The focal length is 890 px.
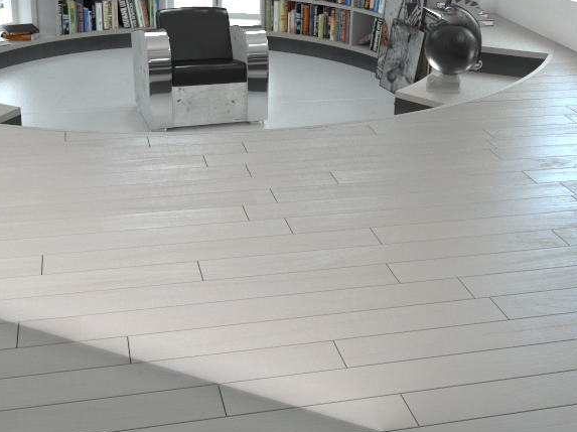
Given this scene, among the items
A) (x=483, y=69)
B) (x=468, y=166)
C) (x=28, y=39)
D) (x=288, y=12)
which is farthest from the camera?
(x=288, y=12)

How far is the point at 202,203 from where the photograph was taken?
326 cm

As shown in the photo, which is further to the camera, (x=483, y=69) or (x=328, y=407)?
(x=483, y=69)

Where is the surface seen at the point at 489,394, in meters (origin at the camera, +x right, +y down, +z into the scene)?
(0.50, 0.44, 2.26)

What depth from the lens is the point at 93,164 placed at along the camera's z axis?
3575 mm

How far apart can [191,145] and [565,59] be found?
8.73 ft

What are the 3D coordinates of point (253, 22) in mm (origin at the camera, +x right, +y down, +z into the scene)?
(-336, -1829, 8342)

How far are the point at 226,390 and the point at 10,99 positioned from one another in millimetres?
4876

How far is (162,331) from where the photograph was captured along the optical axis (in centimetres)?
248

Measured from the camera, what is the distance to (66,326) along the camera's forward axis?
249 cm

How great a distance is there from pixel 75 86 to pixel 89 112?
673 millimetres

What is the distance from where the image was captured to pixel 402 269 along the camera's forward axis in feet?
9.31

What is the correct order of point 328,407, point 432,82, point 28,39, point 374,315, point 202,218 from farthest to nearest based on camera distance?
point 28,39
point 432,82
point 202,218
point 374,315
point 328,407

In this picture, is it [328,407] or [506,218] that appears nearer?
[328,407]

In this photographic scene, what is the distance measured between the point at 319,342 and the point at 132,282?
0.63 m

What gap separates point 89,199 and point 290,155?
2.90 ft

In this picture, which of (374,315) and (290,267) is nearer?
(374,315)

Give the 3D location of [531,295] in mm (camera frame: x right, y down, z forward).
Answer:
(731, 238, 2705)

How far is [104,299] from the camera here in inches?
104

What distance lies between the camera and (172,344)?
2.43m

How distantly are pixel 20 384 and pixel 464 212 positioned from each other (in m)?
1.68

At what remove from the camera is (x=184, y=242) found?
2.97m

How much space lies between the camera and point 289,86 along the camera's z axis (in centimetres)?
706
